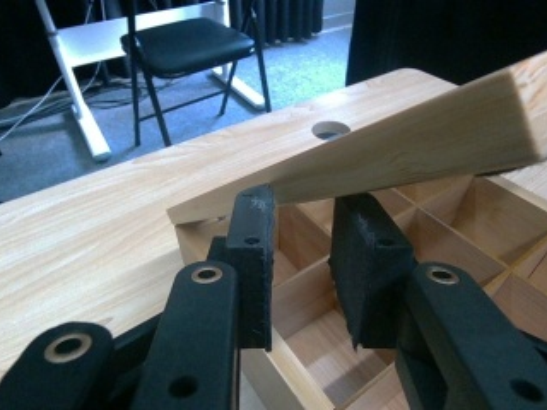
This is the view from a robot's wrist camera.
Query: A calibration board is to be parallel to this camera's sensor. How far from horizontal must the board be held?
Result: 48°
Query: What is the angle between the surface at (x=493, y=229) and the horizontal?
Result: 90°
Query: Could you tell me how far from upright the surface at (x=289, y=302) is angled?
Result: 0°
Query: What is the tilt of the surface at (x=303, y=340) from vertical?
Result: 87°
